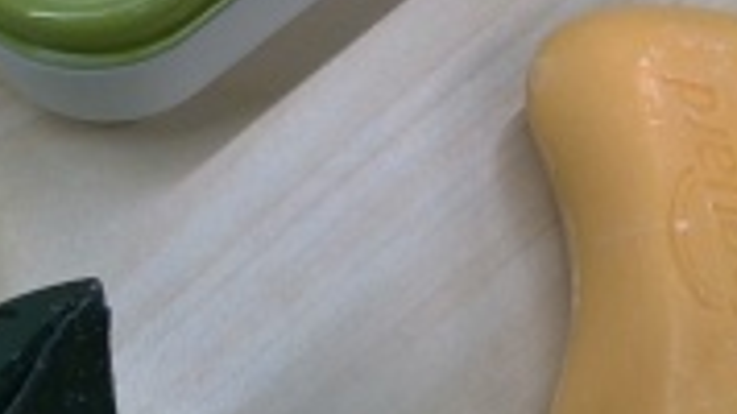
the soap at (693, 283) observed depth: 13.0 cm
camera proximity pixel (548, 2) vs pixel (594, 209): pixel (594, 209)
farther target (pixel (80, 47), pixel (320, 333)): pixel (320, 333)
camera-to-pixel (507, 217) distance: 16.4 cm
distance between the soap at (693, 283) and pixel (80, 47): 9.5 cm
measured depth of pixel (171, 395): 14.6 cm
